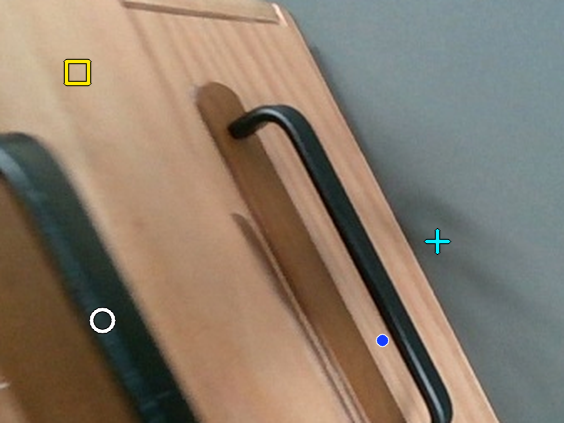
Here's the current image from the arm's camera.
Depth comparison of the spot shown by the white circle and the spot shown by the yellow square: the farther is the spot shown by the yellow square.
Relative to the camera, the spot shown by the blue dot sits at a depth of 0.319 m.
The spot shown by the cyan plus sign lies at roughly 0.397 m from the camera.
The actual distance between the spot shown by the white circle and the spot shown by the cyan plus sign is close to 0.284 m.
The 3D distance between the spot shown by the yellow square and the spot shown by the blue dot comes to 0.186 m.
